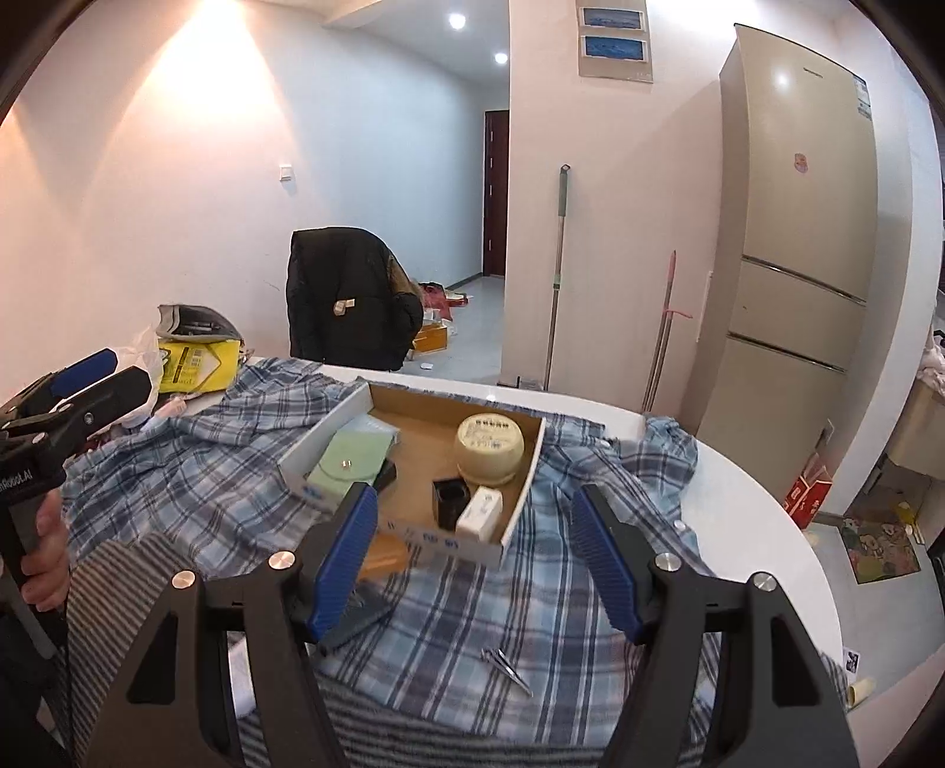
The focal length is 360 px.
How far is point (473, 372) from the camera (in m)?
2.25
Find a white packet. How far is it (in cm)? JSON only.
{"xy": [480, 513], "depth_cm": 28.8}
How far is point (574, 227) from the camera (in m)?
1.43
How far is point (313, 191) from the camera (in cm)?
187.1
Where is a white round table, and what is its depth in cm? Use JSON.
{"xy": [762, 532], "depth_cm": 29.2}
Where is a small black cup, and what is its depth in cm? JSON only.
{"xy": [450, 500], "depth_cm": 30.3}
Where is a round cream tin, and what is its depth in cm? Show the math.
Position in the image: (489, 449)
Edges: (454, 450), (524, 450)
Size in pixels = 524 - 454 = 70 px
True size ~ 7.2 cm
Distance = focal length * true size / size in pixels = 360 * 7.2 / 70 = 37.0 cm
